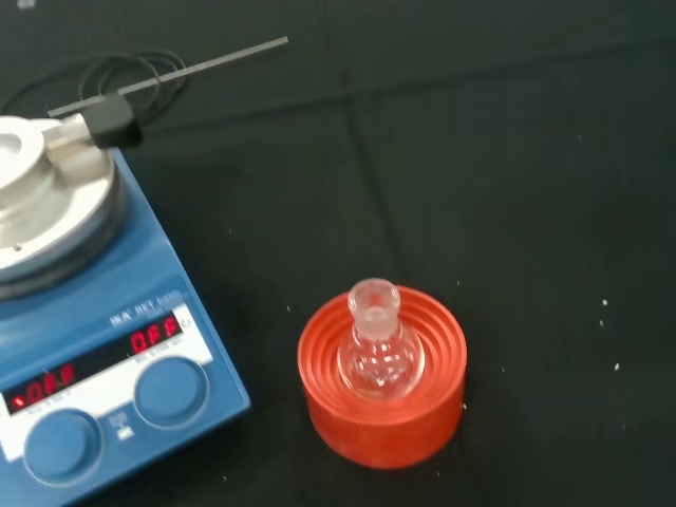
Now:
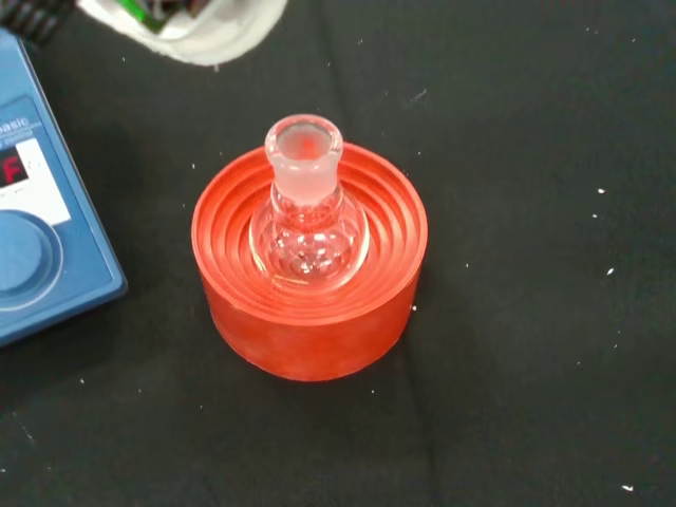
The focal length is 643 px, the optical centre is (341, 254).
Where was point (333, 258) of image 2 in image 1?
[399, 373]
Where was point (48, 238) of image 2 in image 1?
[198, 374]
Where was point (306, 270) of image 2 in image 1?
[381, 384]
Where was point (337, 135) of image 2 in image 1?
[396, 291]
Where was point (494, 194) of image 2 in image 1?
[519, 312]
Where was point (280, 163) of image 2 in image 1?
[359, 315]
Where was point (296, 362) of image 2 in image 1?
[379, 454]
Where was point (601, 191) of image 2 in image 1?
[603, 303]
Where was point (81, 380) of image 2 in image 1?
[224, 477]
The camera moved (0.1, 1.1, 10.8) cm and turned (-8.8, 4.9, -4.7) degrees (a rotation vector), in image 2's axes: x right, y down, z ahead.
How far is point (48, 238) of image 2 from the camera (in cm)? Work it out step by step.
Match in image 1: (198, 374)
Lens distortion: small
With the camera's turn undone = (198, 374) rotated by (8.8, -4.9, 4.7) degrees = (136, 261)
Shift in x = 136 - 48 = 88 px
Pixels from centre = 136 - 341 = -205 px
Depth = (focal length × move right - pixels from centre × move ahead) / shift = (643 × 0.1 - (-205) × 10.8) / 88 = (64.3 - (-2214)) / 88 = 2278.3 / 88 = 25.9 cm
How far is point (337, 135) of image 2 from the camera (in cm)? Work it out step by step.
Match in image 1: (396, 291)
Lens distortion: small
With the camera's turn undone = (396, 291) rotated by (8.8, -4.9, 4.7) degrees = (342, 194)
Shift in y = 194 - 135 = 59 px
Pixels from centre = 194 - 254 = -60 px
Depth = (focal length × move down - pixels from centre × move ahead) / shift = (643 × 1.1 - (-60) × 10.8) / 59 = (707.3 - (-648)) / 59 = 1355.3 / 59 = 23.0 cm
